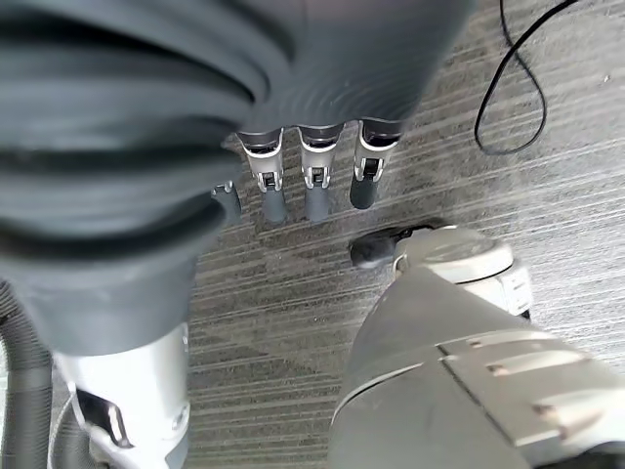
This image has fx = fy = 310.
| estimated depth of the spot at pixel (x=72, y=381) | 6.2 centimeters |
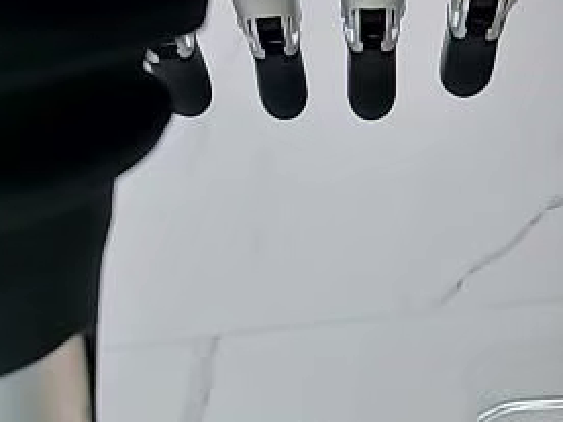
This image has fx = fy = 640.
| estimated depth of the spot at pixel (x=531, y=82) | 72.8 centimeters |
